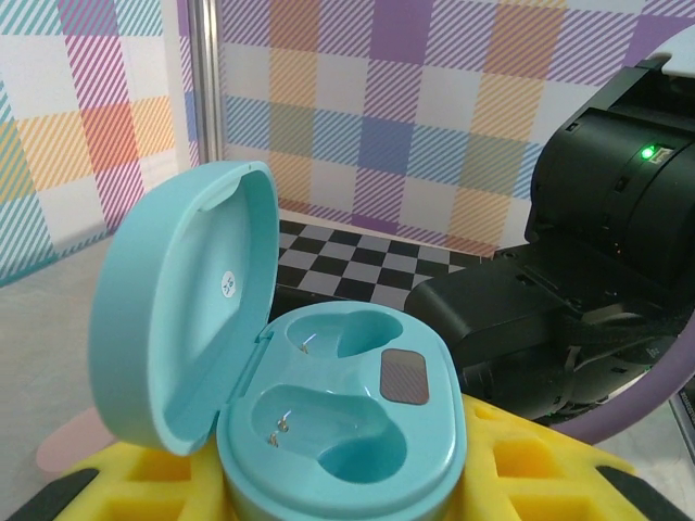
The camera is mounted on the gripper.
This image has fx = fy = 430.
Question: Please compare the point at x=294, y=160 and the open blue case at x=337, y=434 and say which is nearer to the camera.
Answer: open blue case at x=337, y=434

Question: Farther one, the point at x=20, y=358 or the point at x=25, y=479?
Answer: point at x=20, y=358

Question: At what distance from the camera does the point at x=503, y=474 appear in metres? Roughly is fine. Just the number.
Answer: 0.07

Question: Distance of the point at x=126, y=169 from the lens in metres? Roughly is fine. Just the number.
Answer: 0.66

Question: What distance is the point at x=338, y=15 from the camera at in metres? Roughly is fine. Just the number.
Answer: 0.66

